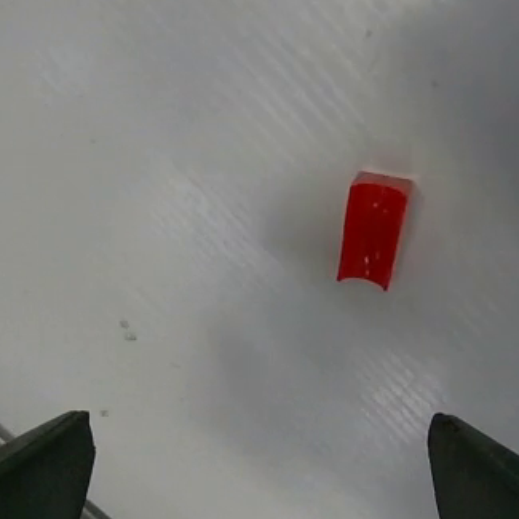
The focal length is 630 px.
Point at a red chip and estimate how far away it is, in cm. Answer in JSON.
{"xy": [380, 197], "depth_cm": 17.4}
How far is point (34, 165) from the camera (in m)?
0.205
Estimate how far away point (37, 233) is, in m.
0.217
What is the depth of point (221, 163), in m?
0.190
